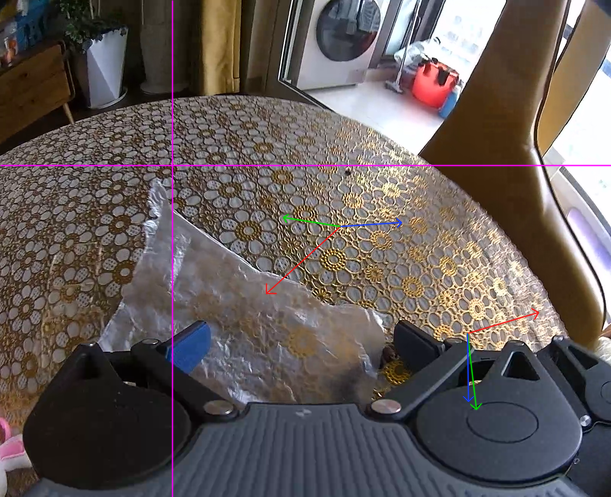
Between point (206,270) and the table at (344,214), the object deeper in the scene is the table at (344,214).
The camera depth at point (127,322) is 16cm.
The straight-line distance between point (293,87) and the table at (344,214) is 120cm.
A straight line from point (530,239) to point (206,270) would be 56cm long.
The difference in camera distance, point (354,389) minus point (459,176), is -35cm.
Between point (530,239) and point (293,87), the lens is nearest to point (530,239).
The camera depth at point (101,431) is 4cm.
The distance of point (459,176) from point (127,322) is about 61cm.
